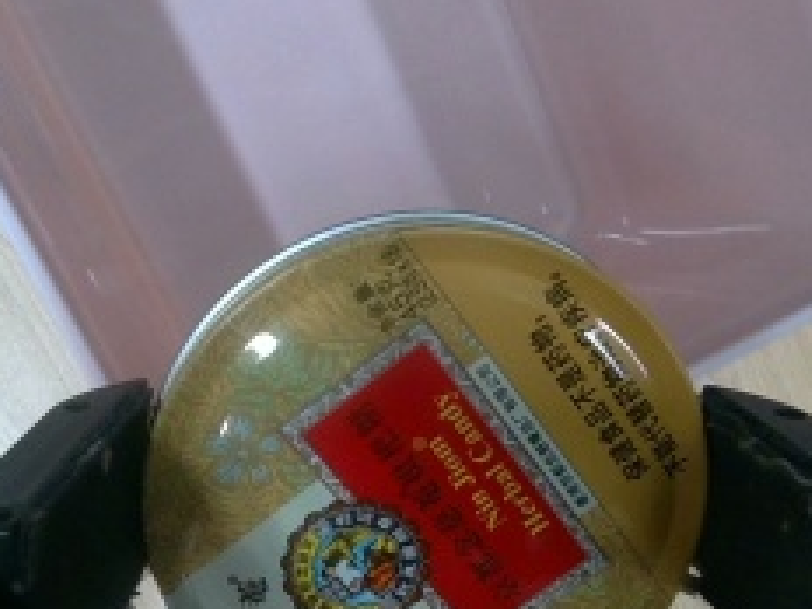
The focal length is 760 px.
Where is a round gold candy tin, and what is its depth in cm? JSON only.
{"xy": [428, 474], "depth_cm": 8.6}
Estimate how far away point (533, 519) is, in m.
0.088
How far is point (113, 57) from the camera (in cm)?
23.4
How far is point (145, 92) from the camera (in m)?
0.237
